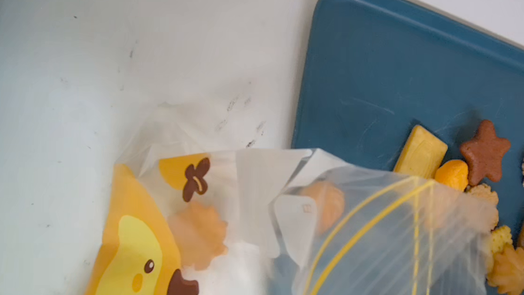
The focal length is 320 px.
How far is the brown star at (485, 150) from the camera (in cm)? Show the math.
Physical size ≈ 4.7 cm
Edge pixels: (479, 125), (494, 181)
Apparent size = √((494 - 479)² + (181 - 125)²) = 58 px
Depth = focal length · physical size / apparent size = 320 · 4.7 / 58 = 25.9 cm
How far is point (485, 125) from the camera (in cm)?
26.7
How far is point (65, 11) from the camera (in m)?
0.20
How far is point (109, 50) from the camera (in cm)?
20.5
